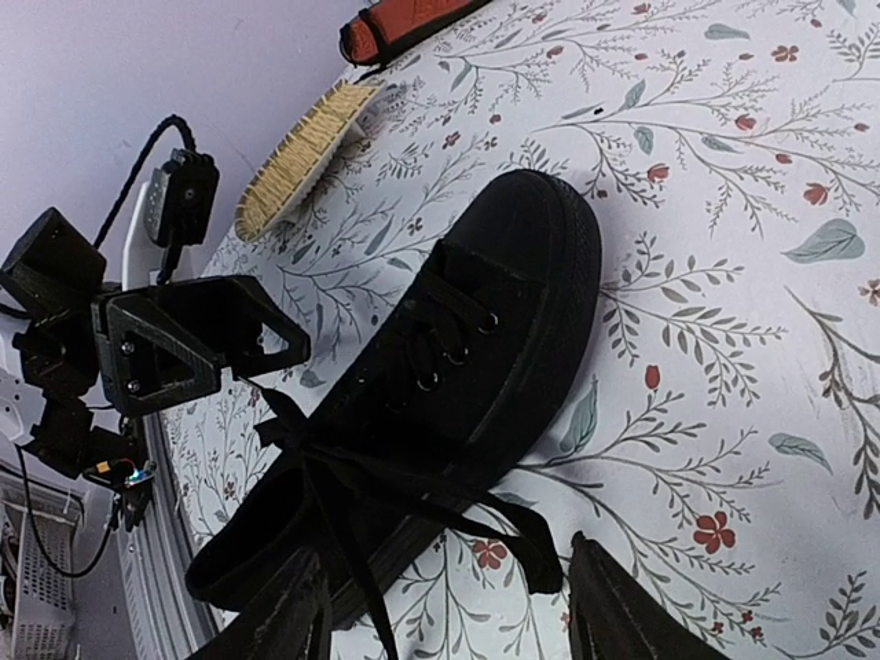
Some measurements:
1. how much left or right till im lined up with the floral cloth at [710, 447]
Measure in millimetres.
right 90
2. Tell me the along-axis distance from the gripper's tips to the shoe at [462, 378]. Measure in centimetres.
8.6
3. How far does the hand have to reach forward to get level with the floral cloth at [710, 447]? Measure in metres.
0.045
